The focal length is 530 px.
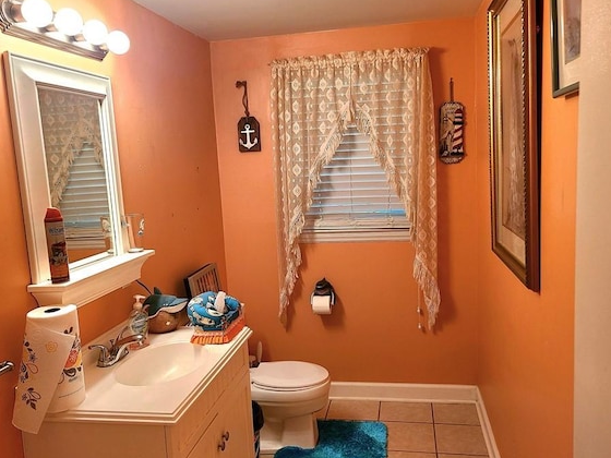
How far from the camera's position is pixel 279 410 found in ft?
8.97

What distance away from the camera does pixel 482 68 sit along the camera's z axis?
270cm

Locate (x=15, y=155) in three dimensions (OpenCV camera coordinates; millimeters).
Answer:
(-877, -223, 1590)

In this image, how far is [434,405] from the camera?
128 inches

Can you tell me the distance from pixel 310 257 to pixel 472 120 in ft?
4.04

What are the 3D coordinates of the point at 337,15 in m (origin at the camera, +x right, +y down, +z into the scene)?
(0.17, -1.10, 2.75)

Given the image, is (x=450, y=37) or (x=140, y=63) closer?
(x=140, y=63)

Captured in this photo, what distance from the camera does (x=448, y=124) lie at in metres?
3.00

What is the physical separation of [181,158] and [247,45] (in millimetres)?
876

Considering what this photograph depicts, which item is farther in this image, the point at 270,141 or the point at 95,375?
the point at 270,141

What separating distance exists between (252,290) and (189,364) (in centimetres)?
134

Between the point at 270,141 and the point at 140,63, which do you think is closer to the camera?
the point at 140,63

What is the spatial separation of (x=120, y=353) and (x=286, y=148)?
1.58 metres

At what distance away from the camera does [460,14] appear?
2876 mm

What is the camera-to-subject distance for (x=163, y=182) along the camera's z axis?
2.54m

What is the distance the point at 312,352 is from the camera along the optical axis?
338 cm

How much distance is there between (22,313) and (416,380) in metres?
2.42

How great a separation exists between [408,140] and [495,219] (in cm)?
82

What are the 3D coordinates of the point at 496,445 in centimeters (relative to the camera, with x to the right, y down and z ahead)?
(92, 105, 257)

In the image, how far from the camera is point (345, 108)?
302 cm

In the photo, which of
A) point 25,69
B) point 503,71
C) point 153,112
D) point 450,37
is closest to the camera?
point 25,69

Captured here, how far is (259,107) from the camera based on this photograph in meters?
3.19

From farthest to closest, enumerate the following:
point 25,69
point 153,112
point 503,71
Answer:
point 153,112, point 503,71, point 25,69
